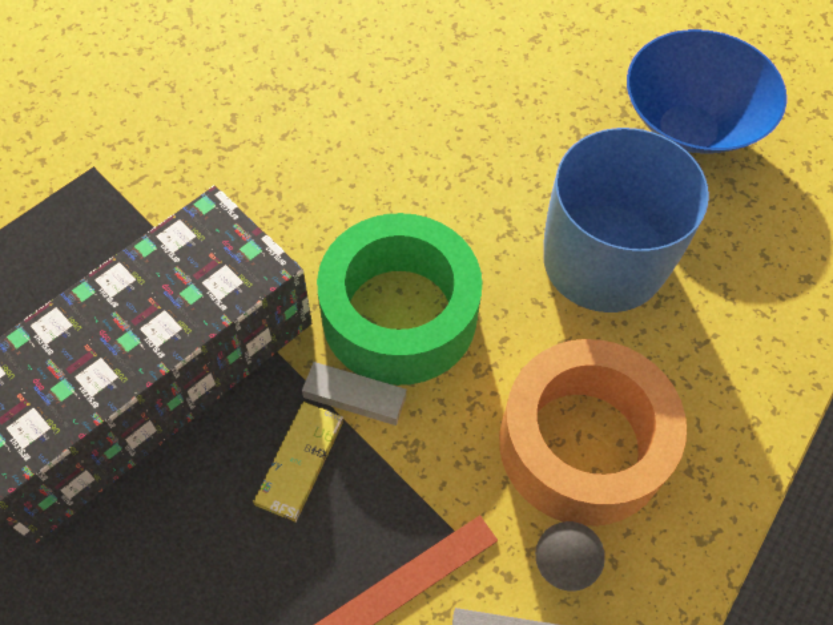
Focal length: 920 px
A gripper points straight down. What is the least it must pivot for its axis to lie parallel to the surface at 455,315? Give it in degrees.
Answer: 90
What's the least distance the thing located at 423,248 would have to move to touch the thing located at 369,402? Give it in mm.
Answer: 4
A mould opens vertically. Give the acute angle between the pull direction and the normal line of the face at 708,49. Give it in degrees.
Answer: 55
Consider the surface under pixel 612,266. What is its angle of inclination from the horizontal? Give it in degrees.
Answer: 89
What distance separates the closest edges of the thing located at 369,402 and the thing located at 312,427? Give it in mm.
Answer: 6
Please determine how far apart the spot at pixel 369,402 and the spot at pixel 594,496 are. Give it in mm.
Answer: 165
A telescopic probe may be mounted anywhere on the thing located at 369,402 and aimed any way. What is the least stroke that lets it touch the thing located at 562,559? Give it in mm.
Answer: 124
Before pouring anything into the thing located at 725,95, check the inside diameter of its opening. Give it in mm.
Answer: 117
